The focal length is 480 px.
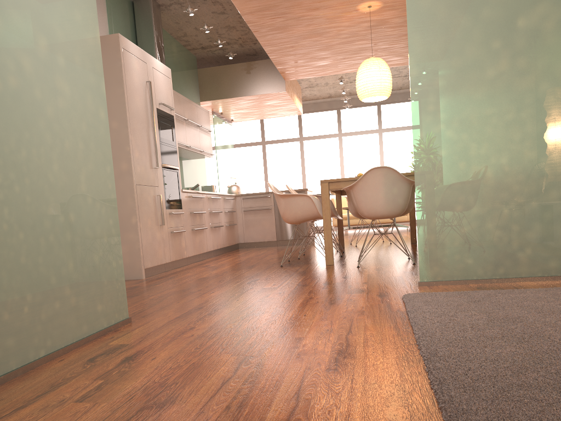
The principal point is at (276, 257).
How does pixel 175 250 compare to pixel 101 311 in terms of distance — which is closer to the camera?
pixel 101 311

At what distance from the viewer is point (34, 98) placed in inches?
77.2

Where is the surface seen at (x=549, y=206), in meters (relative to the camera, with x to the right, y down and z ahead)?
(1.63, -0.31, 2.89)

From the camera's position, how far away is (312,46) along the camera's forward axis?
263 inches

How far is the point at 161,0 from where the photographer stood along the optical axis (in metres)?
6.29

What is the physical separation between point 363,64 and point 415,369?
4715 mm

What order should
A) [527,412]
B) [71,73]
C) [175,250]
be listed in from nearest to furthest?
[527,412]
[71,73]
[175,250]

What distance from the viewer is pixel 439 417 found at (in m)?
1.18

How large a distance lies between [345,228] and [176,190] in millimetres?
5134

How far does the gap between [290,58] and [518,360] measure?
21.5 ft

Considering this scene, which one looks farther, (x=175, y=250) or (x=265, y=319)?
(x=175, y=250)

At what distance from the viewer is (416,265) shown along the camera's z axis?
4.16 meters

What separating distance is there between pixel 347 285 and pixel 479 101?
141 cm

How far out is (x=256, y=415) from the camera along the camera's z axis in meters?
1.27

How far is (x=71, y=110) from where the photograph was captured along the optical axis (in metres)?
2.21

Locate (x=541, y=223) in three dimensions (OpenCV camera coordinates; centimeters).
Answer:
(159, -20, 291)

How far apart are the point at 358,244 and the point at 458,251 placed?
13.3 ft

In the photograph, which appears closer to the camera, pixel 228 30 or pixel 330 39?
pixel 330 39

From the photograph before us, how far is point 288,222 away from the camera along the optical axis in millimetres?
4888

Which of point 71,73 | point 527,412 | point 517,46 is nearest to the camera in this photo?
point 527,412

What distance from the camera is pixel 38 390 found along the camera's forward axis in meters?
1.61

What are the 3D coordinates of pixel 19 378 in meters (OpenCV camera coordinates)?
(-0.93, 0.44, 1.75)

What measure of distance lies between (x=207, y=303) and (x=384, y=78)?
145 inches
